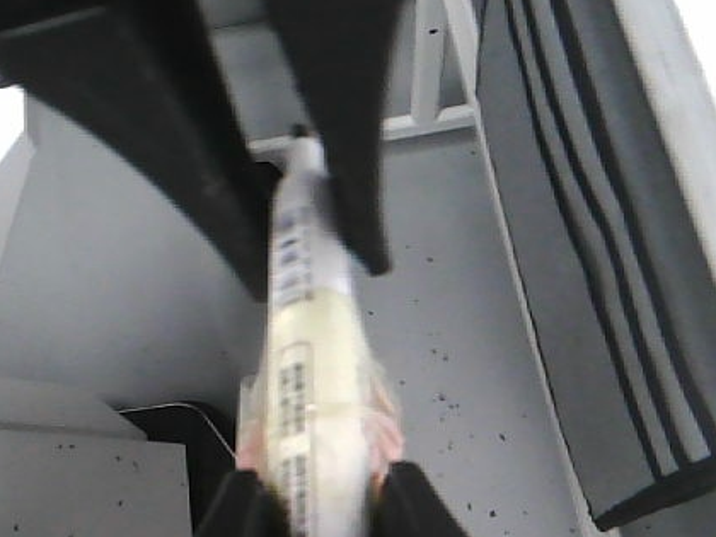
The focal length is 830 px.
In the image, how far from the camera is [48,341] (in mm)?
1209

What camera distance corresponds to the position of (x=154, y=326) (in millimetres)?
1211

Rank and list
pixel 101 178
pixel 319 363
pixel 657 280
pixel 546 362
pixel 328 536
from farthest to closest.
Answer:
1. pixel 101 178
2. pixel 546 362
3. pixel 657 280
4. pixel 319 363
5. pixel 328 536

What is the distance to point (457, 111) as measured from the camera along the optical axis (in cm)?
120.8

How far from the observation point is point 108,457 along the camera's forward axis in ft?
2.459

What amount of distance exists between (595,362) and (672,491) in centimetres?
9.8

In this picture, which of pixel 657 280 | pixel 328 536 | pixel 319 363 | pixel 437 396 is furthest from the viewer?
pixel 437 396

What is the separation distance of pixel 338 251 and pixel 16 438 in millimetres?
566

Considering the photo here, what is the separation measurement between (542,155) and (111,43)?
48.4 centimetres

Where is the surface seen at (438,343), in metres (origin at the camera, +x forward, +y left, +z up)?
(1.150, -0.111, -0.103)

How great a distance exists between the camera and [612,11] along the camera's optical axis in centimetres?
32.9

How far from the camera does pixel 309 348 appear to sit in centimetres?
12.6

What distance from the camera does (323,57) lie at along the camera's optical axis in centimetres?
11.5

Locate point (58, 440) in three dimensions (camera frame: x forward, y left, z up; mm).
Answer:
(683, 250, -144)

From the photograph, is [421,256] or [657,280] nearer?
[657,280]

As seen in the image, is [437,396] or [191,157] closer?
[191,157]

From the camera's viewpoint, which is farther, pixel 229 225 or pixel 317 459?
pixel 229 225

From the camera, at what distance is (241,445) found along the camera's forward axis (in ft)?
0.428

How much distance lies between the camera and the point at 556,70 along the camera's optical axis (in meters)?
0.507

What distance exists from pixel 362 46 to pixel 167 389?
110.8 centimetres

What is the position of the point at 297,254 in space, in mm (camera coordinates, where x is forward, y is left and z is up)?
(142, 10, 2)

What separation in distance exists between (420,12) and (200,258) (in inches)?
19.32

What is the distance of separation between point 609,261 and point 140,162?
0.391 meters
